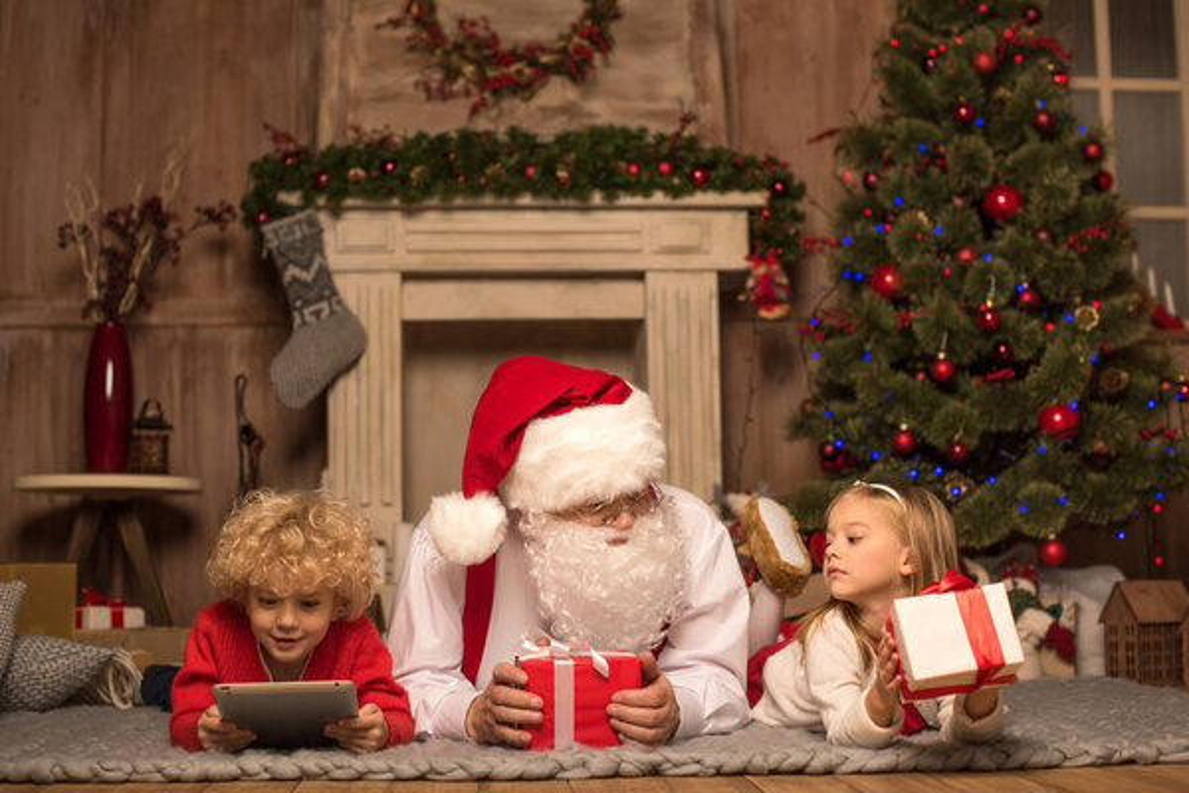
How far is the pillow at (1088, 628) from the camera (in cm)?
392.0
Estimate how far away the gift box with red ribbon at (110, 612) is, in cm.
371.3
